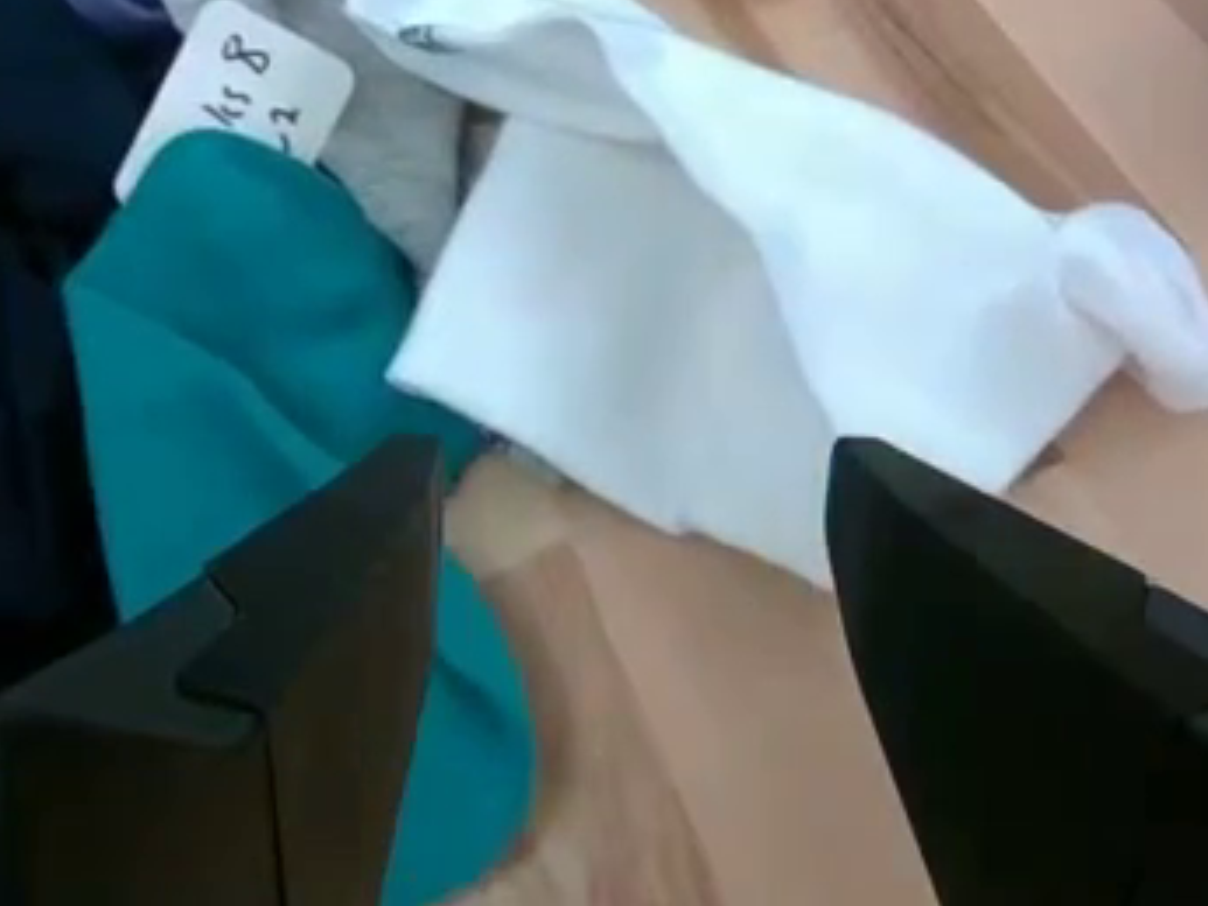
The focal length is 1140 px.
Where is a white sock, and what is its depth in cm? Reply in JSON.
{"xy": [775, 281], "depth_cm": 18.0}
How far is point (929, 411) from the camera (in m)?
0.182
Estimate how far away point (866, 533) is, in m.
0.094
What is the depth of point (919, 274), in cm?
18.6
